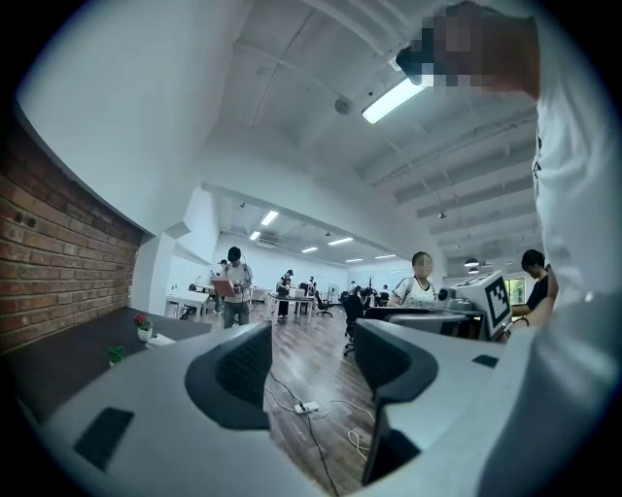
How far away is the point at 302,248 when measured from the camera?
532.5 cm

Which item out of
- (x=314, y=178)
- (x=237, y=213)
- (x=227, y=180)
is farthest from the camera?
(x=237, y=213)

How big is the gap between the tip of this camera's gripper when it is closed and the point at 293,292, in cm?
474.6

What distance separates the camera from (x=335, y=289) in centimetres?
541.3

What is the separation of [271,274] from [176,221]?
4409 mm

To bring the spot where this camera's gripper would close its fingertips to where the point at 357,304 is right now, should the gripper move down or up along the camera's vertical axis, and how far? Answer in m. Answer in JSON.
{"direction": "down", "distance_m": 1.027}

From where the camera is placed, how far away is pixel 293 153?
195.0 centimetres

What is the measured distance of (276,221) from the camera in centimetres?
460.5

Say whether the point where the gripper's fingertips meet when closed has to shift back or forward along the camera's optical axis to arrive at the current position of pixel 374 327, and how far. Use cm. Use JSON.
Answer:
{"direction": "back", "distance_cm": 3.5}

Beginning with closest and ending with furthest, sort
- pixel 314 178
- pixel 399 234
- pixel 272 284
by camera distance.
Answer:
pixel 314 178 → pixel 399 234 → pixel 272 284

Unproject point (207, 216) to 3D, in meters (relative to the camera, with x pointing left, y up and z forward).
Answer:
(2.243, 0.729, 2.776)

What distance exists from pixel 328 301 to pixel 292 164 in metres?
4.690

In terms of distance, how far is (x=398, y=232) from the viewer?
336.3cm

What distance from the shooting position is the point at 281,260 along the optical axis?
5.491 m

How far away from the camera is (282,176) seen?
1.826m

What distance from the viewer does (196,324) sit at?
947 millimetres

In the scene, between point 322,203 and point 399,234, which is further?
point 399,234

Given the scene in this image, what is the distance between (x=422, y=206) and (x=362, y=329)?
15.433ft

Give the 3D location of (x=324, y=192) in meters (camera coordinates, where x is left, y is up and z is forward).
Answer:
(-0.199, 0.895, 2.184)

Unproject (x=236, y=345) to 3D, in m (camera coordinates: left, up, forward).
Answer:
(0.034, -0.044, 0.057)

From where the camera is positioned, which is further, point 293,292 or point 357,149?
point 293,292

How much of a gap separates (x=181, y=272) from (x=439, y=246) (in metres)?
7.897

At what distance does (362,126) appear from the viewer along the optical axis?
167.7 cm

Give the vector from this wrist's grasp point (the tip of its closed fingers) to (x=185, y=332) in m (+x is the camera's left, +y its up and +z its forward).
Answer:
(0.878, -0.515, 0.645)

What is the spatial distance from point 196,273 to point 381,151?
510.6cm

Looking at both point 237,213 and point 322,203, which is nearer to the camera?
point 322,203

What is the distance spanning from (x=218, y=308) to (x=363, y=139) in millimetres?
5240
